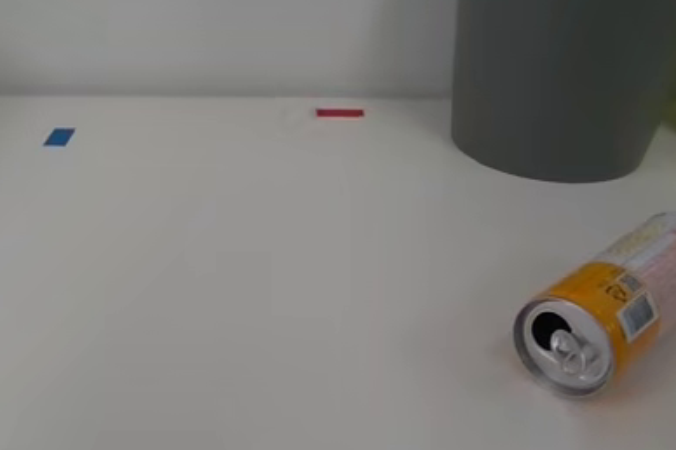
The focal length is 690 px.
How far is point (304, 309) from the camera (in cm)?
38.7
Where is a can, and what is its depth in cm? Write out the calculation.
Location: (607, 307)
Edges: (595, 259), (653, 344)
Apparent size = √((653 − 595)² + (344 − 259)²) = 103 px
True size ≈ 4.9 cm
Depth = focal length × true size / apparent size = 690 × 4.9 / 103 = 32.8 cm
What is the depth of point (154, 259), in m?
0.428
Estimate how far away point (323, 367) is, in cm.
34.9
